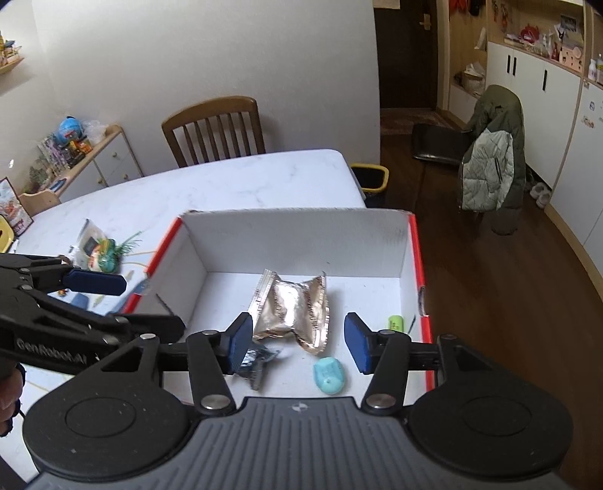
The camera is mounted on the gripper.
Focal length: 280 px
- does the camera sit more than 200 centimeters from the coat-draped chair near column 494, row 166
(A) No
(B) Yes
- A
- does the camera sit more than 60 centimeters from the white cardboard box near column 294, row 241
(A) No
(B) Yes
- A
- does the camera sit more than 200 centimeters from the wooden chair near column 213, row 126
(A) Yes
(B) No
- B
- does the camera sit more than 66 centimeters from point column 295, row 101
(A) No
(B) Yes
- B
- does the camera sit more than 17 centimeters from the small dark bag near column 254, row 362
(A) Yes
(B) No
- A
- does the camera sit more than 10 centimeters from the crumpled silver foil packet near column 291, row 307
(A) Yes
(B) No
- A
